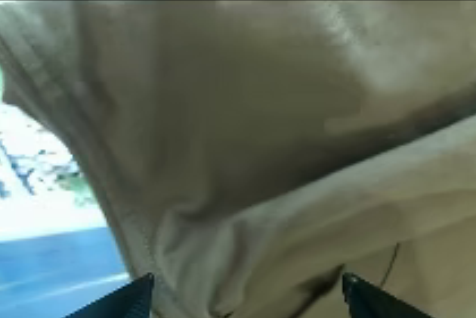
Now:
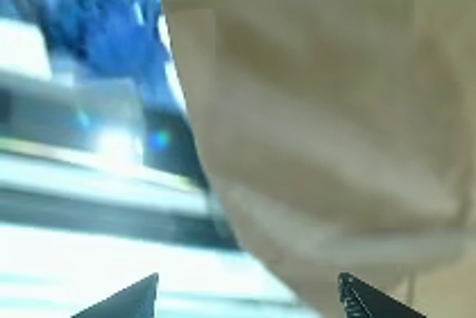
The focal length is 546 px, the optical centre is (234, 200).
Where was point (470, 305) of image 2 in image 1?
out of view
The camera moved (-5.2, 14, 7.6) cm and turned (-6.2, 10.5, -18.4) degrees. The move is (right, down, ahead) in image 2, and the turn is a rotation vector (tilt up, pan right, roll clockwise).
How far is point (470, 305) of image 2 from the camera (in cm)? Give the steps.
Match in image 1: out of view, so can't triangulate
Estimated depth ≈ 29.4 cm
